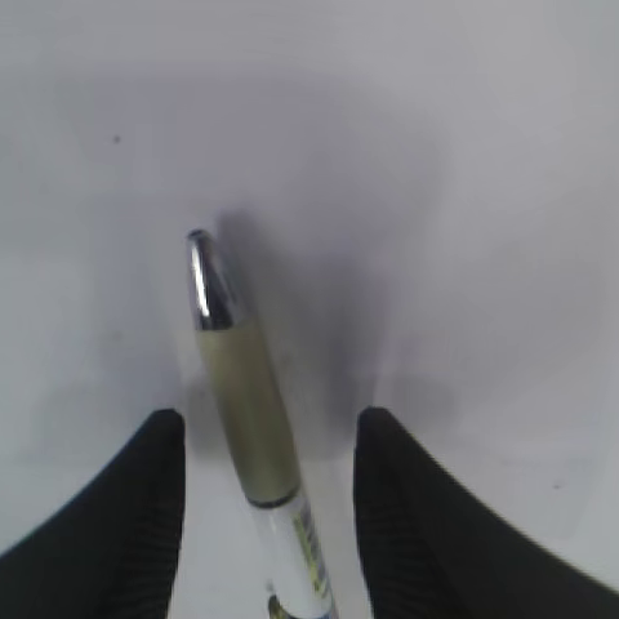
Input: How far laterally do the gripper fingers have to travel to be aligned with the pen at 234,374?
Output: 0.7 cm left
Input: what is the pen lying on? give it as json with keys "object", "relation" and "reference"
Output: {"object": "pen", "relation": "on", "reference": "white surface"}
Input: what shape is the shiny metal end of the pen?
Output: it's a tapered cone shape.
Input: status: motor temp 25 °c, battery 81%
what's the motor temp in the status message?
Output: 25 °c
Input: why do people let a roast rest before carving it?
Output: resting helps the meat hold on to its juices when it's cut.
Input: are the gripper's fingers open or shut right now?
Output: they're open, with a gap between them.
